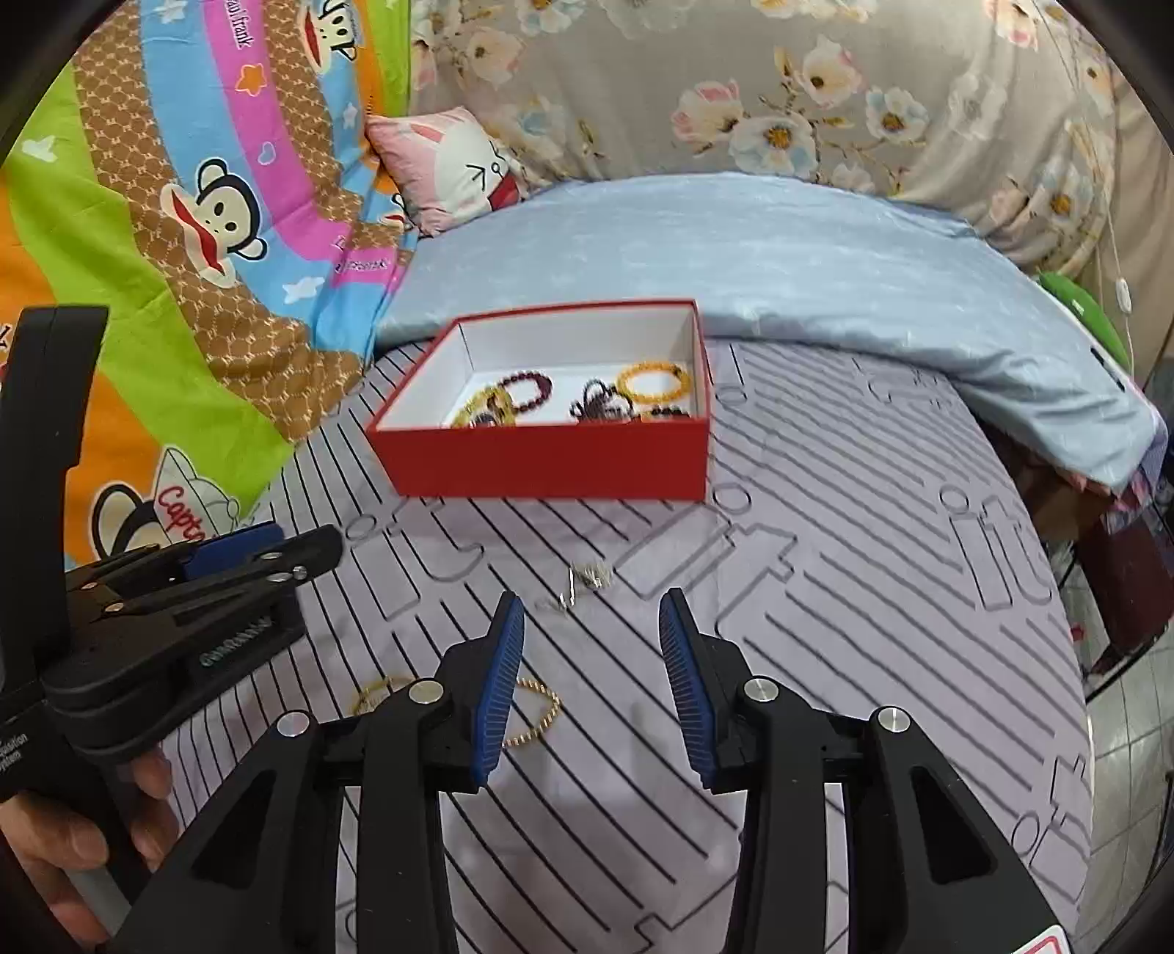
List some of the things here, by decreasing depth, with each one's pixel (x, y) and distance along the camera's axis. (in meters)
pink cartoon pillow: [447, 169], 0.788 m
light blue blanket: [778, 259], 0.526 m
red box: [547, 453], 0.276 m
gold beaded bracelet: [365, 702], 0.218 m

